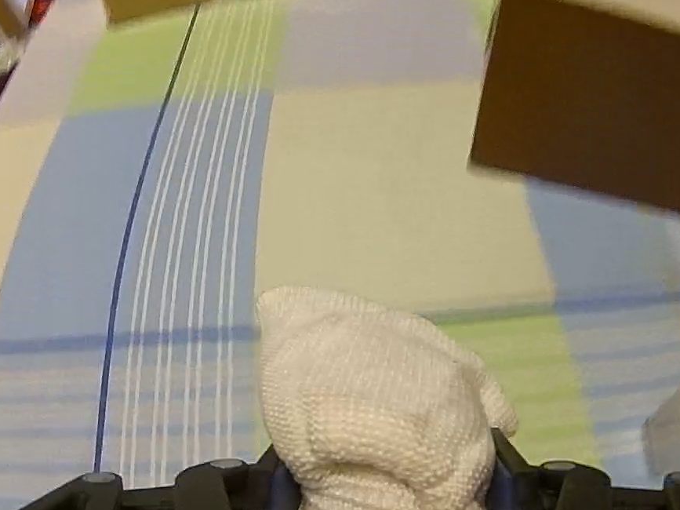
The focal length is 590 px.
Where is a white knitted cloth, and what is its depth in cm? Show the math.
Pixel: (378, 413)
Edge pixels: (271, 442), (492, 442)
Apparent size = 492 − 271 = 221 px
True size ≈ 4.9 cm
Distance from the camera = focal length × true size / apparent size = 590 × 4.9 / 221 = 13.1 cm
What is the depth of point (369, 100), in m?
0.361
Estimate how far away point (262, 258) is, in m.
0.293
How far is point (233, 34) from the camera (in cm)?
39.7
